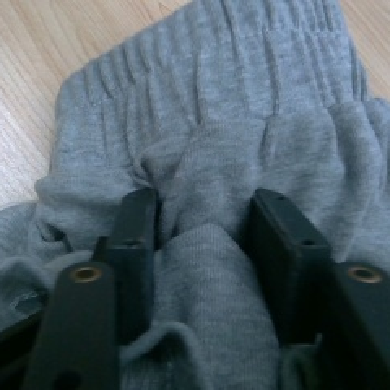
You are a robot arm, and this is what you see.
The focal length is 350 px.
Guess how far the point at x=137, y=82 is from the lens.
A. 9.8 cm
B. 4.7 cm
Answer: A
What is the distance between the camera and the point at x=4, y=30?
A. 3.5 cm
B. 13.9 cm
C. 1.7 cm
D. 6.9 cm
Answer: B
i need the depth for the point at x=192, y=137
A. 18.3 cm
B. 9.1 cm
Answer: B
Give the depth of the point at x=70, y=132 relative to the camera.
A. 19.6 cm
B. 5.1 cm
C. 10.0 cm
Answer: C
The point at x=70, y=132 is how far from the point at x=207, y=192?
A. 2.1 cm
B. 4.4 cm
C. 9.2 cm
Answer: B
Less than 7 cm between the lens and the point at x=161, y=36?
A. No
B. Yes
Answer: A
